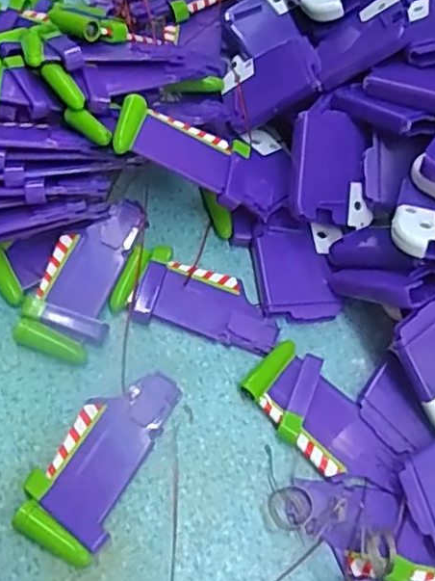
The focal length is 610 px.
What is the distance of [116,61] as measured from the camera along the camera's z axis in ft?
1.12

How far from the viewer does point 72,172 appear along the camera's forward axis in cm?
32.5

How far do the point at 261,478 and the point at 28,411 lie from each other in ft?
0.39

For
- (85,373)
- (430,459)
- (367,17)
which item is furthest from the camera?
(367,17)

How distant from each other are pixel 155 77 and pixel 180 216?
8.1 cm

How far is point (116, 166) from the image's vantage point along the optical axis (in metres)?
0.33

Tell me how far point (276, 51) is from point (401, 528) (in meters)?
0.27

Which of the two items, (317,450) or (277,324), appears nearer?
(317,450)

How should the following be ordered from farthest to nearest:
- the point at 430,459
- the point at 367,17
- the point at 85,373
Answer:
the point at 367,17
the point at 85,373
the point at 430,459

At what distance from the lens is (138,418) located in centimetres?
29.9

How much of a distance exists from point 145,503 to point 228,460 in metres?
0.04

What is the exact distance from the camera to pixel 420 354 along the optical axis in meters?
0.28

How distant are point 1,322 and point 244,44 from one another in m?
0.24

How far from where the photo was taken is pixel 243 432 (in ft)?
1.01

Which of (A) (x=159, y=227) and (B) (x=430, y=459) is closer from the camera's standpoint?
(B) (x=430, y=459)

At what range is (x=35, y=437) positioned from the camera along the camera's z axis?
0.30 metres

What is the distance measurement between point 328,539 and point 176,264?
15.5cm

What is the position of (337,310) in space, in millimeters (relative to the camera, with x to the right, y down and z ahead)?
(64, 11, 329)

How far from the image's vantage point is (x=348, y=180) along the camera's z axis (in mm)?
330

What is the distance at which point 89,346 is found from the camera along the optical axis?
318mm

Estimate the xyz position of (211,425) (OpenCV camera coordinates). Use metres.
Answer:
(-0.003, 0.067, 0.308)

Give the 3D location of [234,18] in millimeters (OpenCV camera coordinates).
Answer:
(11, -181, 399)

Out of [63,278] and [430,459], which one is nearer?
[430,459]
